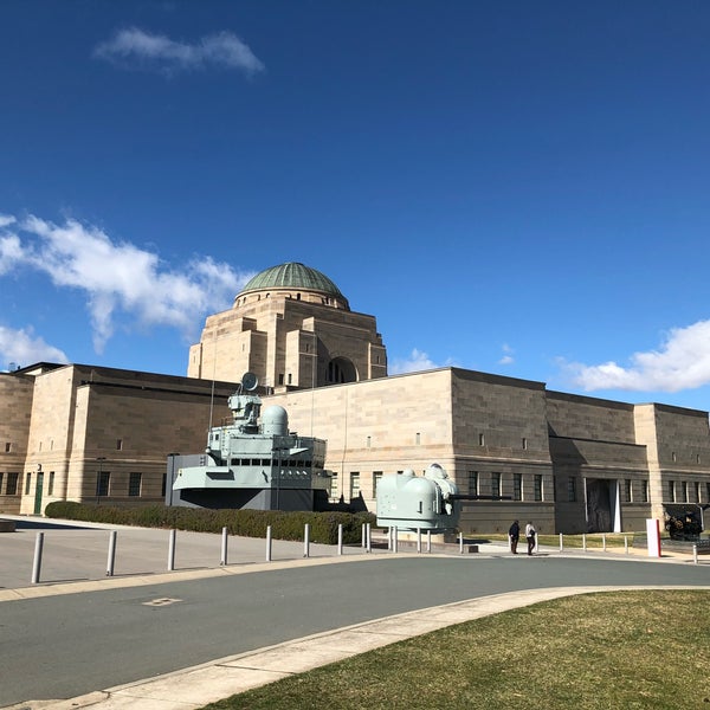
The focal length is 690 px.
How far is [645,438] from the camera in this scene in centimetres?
6025

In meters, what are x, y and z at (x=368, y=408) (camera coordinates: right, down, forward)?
(0.94, 3.72, 47.91)

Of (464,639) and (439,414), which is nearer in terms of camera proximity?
(464,639)

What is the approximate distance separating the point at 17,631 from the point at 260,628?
3367mm

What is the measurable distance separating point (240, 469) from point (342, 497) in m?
9.83

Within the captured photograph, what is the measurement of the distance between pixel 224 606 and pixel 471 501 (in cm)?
3243

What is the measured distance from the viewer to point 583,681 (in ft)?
24.5

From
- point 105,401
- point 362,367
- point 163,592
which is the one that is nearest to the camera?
point 163,592

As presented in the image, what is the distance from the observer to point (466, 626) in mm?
10188

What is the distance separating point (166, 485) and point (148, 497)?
10.2ft

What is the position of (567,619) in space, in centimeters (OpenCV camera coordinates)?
(336, 418, 1097)

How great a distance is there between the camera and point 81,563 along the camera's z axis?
17.7 meters

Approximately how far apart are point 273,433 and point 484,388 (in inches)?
548

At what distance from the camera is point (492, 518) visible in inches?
1724

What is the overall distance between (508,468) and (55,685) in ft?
133

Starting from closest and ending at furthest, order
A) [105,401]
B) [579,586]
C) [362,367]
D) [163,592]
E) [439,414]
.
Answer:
[163,592], [579,586], [439,414], [105,401], [362,367]

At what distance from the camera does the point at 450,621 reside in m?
10.7

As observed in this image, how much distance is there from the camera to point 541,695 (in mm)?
6918

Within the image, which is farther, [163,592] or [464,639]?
[163,592]

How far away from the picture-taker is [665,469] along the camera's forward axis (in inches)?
2336

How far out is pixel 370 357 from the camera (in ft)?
239

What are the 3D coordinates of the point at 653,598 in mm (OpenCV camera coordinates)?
(5930, 4826, 13773)

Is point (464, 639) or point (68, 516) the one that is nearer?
point (464, 639)
